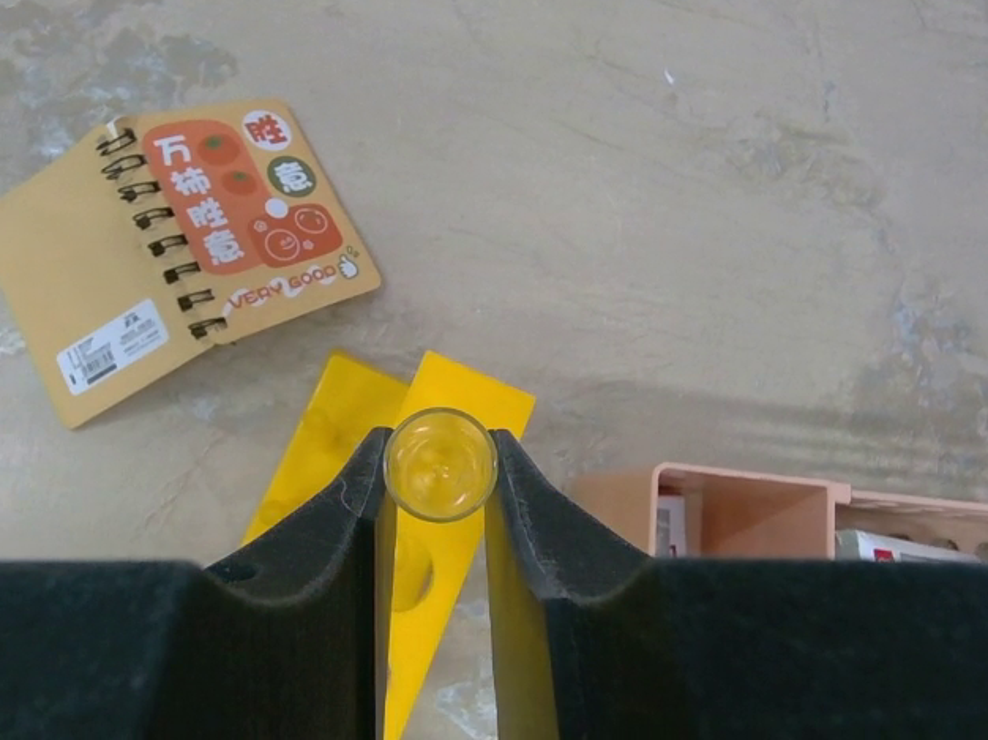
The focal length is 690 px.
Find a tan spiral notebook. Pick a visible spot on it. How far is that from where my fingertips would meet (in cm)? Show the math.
Where the fingertips would meet: pixel (440, 442), depth ~ 15.0 cm
Tan spiral notebook: pixel (172, 242), depth ~ 27.2 cm
Forward = object depth - fingertip depth = 27.2 - 15.0 = 12.2 cm
Right of the fingertips ~ -10.8 cm
Down from the fingertips ~ -6.7 cm
Distance = sqrt(forward**2 + right**2 + down**2) = sqrt(12.2**2 + (-10.8)**2 + (-6.7)**2) = 17.6 cm
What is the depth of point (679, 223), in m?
0.338
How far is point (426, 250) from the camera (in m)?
0.319
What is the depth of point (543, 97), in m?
0.341
